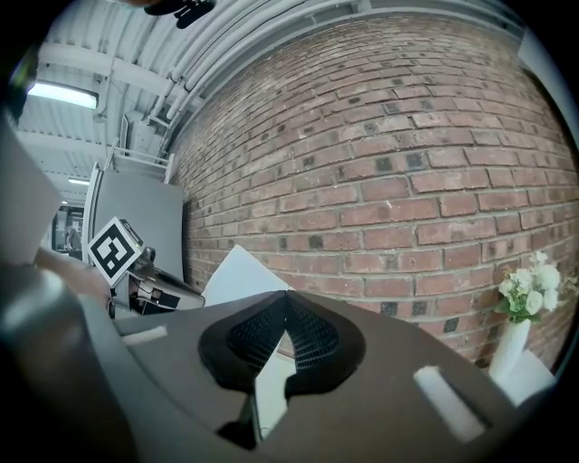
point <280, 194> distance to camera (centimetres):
42.1
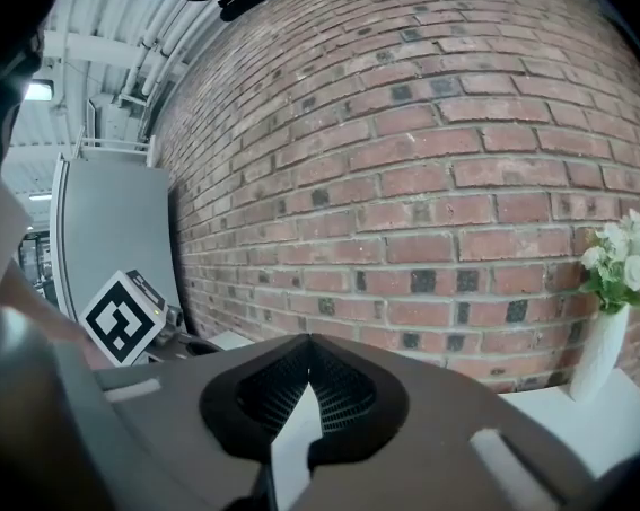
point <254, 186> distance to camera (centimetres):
42.1
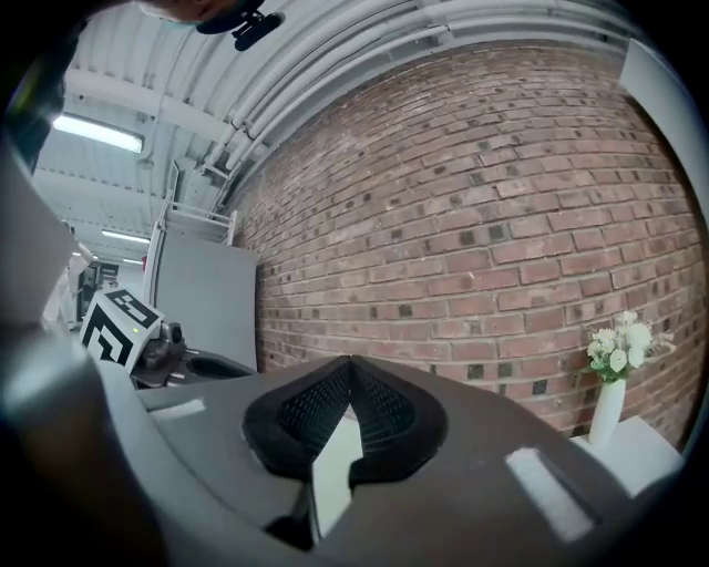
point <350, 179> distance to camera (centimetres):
63.5
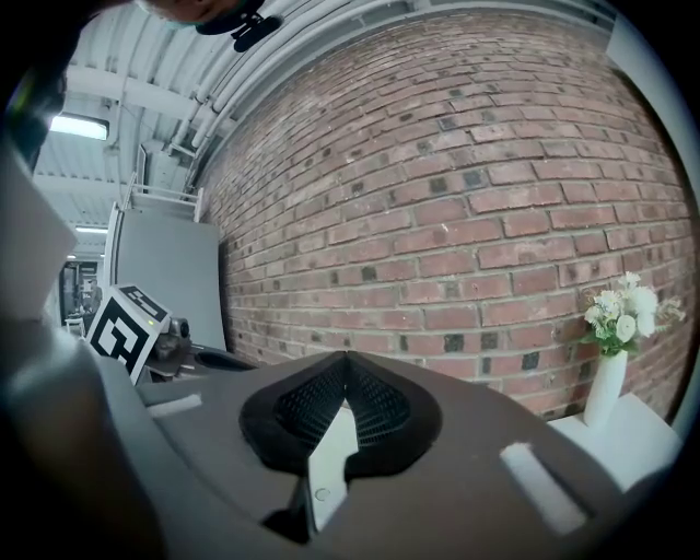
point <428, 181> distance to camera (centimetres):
32.9
